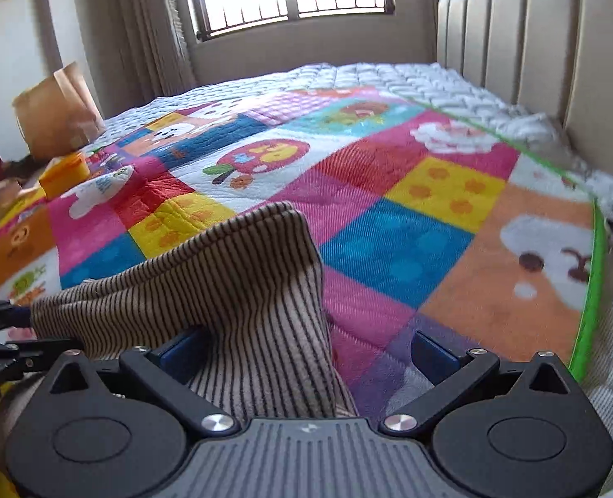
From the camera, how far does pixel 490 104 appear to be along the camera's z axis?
48.8 centimetres

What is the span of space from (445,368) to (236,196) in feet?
0.879

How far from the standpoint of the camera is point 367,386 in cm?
14.0

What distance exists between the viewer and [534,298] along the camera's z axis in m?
0.156

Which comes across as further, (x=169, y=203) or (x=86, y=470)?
(x=169, y=203)

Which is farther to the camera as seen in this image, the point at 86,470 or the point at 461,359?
the point at 461,359

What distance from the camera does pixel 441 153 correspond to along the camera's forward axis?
0.309m

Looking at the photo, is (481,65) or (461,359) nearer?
(461,359)

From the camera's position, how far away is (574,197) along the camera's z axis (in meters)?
0.202

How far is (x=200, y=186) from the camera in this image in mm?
340

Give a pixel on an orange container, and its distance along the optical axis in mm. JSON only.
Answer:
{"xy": [66, 173], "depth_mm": 463}

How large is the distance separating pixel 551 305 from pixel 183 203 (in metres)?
0.333

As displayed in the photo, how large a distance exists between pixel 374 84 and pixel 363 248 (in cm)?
63.7

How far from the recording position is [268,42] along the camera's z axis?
65.38 inches

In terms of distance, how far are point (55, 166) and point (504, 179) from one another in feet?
2.510

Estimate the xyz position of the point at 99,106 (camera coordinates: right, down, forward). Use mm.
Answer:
(-1370, -954, 1567)

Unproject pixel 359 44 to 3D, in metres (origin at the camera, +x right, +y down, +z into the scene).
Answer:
(0.319, -1.270, 1.609)

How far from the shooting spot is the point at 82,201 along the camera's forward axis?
0.359 meters

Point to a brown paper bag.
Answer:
[56, 105]
